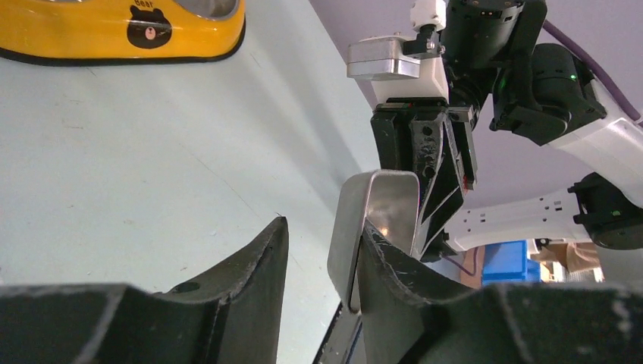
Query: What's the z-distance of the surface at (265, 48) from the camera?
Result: Around 0.547 meters.
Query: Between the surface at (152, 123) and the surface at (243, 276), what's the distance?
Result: approx 0.363 meters
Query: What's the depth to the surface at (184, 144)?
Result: Roughly 0.404 meters from the viewpoint.
